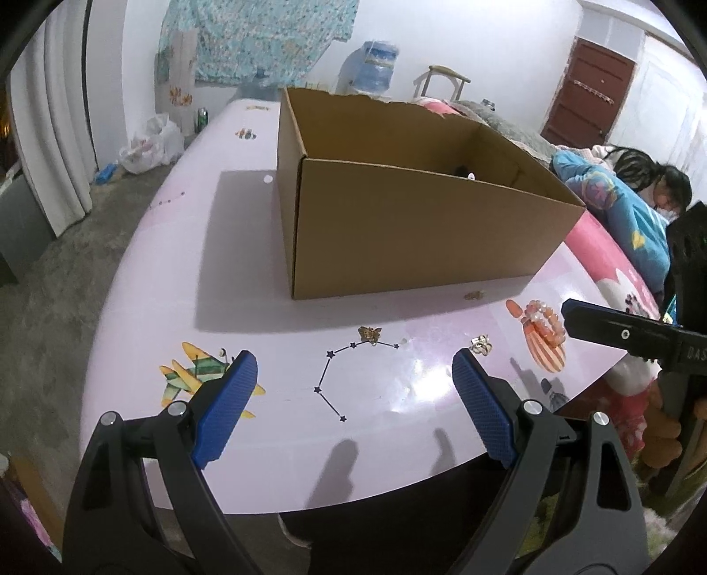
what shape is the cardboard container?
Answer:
it's a rectangular box with straight sides and an open top.
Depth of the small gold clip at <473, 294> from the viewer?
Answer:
246 mm
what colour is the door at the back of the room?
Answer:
the door is a dark reddish brown.
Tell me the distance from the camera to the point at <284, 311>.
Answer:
193 mm
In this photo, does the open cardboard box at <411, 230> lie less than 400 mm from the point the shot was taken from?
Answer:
Yes
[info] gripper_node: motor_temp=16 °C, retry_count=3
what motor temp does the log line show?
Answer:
16 °c
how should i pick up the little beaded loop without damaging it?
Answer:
grip it gently and lift it straight up so you don't stretch or snap the string of beads.
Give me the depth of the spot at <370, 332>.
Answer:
196 mm
